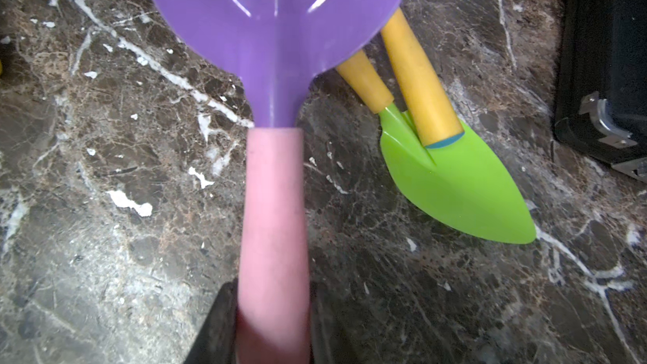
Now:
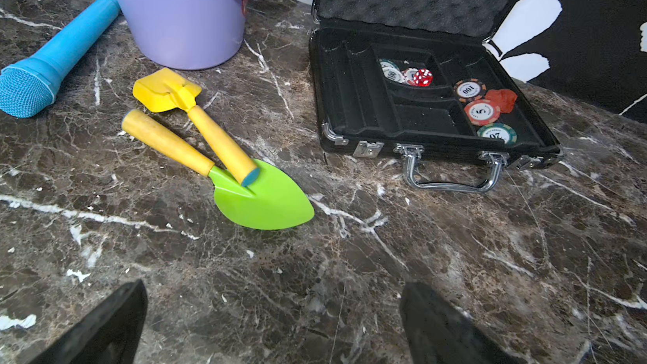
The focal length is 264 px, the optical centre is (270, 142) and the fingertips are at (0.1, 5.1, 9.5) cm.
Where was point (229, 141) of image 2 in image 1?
[433, 77]
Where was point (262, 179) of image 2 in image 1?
[456, 149]
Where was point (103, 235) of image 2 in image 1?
[233, 140]
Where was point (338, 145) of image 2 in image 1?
[604, 144]
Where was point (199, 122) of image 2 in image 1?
[394, 33]
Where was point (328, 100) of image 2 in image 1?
[612, 62]
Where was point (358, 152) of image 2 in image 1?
[630, 166]
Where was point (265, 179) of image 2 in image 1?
[460, 150]
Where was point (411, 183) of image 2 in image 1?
out of view
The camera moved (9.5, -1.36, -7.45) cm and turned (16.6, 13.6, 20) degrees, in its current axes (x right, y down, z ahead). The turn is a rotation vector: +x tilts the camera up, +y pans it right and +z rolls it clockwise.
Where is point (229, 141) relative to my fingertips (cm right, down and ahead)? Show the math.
Same point in image 1: (433, 77)
Lens distortion: small
Without the rotation = (433, 77) rotated by (-16.6, -13.6, -20) degrees = (337, 122)
Parallax in x = 337 - 229 = 108 px
Pixels from centre = 337 - 270 = 67 px
Depth = (focal length * move right - pixels from centre * move ahead) / parallax = (264 * 9.5 - 67 * (-7.45)) / 108 = (2508 - (-499.15)) / 108 = 3007.15 / 108 = 27.8 cm
Right of the camera = (x - centre x) * depth / focal length = (229 - 270) * 27.8 / 264 = -4.3 cm
Down from the camera = (y - centre y) * depth / focal length = (141 - 142) * 27.8 / 264 = -0.1 cm
From the fingertips = (right, down, depth) - fingertips = (-4.3, -0.1, 27.8) - (0.1, 5.1, 9.5) = (-4.4, -5.2, 18.3) cm
Between the fingers? no
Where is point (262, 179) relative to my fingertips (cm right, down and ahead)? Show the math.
Same point in image 1: (456, 149)
Lens distortion: small
Without the rotation = (456, 149) rotated by (-16.6, -13.6, -20) degrees = (382, 173)
Parallax in x = 382 - 262 = 120 px
Pixels from centre = 382 - 270 = 112 px
Depth = (focal length * move right - pixels from centre * move ahead) / parallax = (264 * 9.5 - 112 * (-7.45)) / 120 = (2508 - (-834.4)) / 120 = 3342.4 / 120 = 27.9 cm
Right of the camera: about -0.8 cm
Down from the camera: about 3.6 cm
From the fingertips = (right, down, depth) - fingertips = (-0.8, 3.6, 27.9) - (0.1, 5.1, 9.5) = (-0.9, -1.5, 18.4) cm
Between the fingers? no
